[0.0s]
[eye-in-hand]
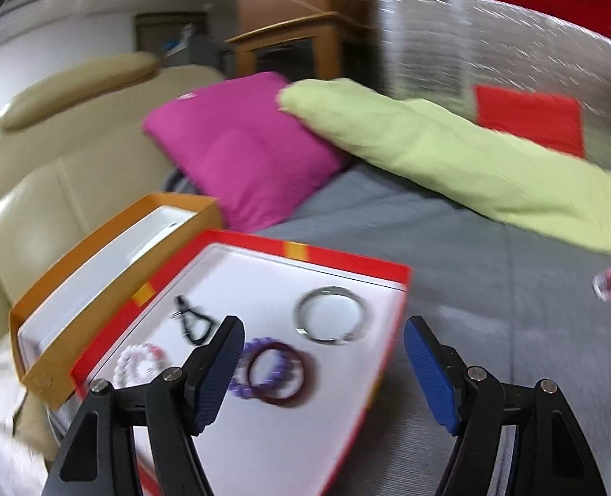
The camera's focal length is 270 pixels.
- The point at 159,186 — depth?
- roughly 49.9 cm
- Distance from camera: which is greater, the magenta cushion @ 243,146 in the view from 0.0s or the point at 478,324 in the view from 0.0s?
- the magenta cushion @ 243,146 in the view from 0.0s
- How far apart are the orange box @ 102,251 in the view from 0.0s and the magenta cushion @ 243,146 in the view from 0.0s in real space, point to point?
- roughly 28.5 cm
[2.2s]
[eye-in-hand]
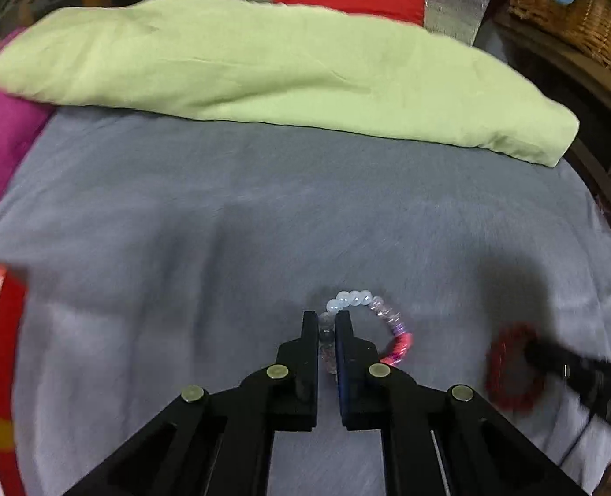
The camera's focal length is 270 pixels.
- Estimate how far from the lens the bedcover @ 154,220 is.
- roughly 17.9 cm
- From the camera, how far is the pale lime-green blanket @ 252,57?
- roughly 20.9 cm
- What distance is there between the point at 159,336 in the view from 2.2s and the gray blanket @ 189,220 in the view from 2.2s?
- roughly 8.4 cm
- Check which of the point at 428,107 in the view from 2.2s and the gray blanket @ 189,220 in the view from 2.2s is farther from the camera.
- the point at 428,107 in the view from 2.2s
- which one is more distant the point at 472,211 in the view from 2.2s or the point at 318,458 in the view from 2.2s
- the point at 472,211 in the view from 2.2s
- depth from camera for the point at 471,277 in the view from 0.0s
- roughly 25.9 cm
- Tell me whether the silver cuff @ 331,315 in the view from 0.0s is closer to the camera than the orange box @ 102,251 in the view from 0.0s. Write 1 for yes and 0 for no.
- 1
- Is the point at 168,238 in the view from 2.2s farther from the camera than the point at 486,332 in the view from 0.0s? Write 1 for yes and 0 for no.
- 0
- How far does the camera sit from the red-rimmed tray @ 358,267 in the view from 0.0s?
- roughly 26.4 cm
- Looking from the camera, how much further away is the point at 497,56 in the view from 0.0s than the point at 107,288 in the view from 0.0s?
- roughly 32.8 cm
